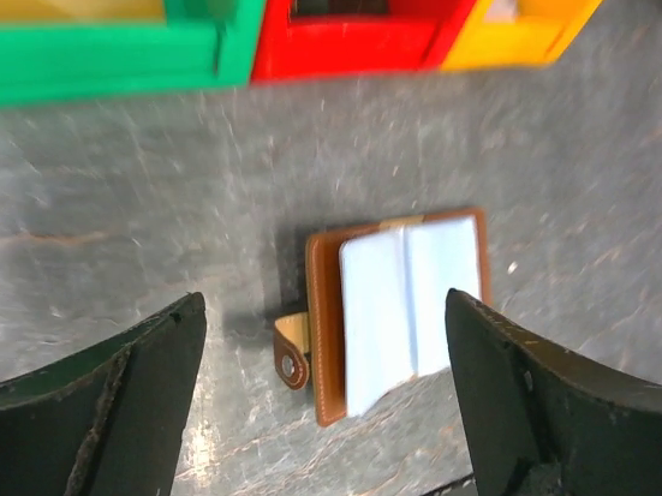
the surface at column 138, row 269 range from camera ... 21.3 cm
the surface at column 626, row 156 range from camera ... 45.2 cm
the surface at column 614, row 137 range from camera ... 43.8 cm
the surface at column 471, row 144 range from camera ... 33.1 cm
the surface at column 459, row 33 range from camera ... 24.9 cm
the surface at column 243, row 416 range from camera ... 24.5 cm
